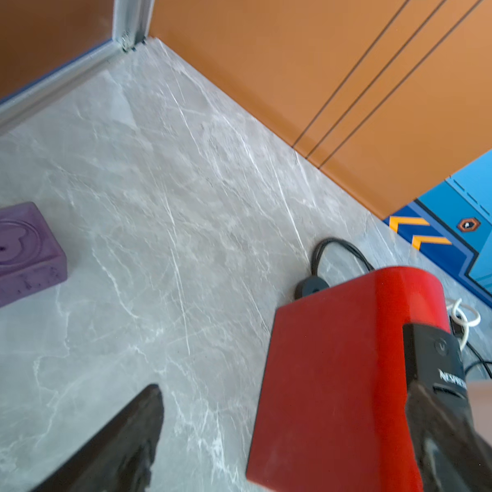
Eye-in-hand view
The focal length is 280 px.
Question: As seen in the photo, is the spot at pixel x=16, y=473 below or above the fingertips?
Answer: below

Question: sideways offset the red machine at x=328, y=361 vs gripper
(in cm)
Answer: 4.0 cm to the right

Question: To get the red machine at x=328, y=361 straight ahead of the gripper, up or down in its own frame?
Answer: down

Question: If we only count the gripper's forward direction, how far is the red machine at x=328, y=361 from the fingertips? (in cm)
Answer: 12.6 cm

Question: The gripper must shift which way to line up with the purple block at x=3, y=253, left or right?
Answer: left

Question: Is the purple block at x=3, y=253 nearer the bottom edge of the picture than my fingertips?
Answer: no

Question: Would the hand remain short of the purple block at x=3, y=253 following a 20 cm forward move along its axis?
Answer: no

